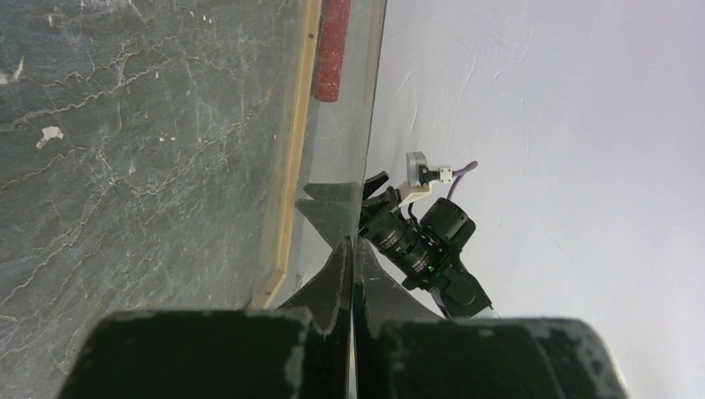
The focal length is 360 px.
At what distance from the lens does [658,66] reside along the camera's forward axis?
1.914 feet

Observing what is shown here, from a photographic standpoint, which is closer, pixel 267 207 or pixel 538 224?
pixel 267 207

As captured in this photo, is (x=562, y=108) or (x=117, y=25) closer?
(x=117, y=25)

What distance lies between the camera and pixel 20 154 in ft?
0.386

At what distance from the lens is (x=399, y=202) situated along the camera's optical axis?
0.476m

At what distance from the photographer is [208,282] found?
286mm

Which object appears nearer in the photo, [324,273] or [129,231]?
[324,273]

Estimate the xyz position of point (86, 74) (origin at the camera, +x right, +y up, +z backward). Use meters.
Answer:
(-0.104, 0.049, -0.136)

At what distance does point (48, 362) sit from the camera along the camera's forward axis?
0.476 ft

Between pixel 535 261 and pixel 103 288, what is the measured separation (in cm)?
71.8

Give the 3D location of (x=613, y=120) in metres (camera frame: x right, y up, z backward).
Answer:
(0.440, 0.140, -0.615)

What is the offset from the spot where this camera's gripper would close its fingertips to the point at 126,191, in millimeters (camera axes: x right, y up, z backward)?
(-109, 23, -22)

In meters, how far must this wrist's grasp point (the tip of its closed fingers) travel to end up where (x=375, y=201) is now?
0.303

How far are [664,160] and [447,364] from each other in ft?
2.626

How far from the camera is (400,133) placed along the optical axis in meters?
0.656

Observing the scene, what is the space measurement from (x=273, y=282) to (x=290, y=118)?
208 millimetres

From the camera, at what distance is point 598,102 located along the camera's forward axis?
0.609 metres

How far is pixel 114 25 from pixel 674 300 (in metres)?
0.943

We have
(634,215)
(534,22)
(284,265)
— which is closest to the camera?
(284,265)

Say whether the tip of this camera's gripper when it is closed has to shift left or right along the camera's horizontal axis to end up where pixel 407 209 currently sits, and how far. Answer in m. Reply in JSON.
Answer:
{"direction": "right", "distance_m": 0.068}

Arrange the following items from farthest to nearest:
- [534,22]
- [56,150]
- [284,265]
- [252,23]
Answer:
[534,22]
[284,265]
[252,23]
[56,150]

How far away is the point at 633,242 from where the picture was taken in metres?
0.674

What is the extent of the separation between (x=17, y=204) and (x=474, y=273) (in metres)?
0.713

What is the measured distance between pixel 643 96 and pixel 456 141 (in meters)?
0.314

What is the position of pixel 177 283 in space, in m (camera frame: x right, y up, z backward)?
(-0.120, -0.055, -0.238)

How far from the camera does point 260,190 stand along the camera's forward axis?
0.378 metres

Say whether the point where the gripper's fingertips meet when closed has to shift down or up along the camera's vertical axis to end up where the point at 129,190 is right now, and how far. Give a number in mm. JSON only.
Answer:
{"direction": "up", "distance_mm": 23}
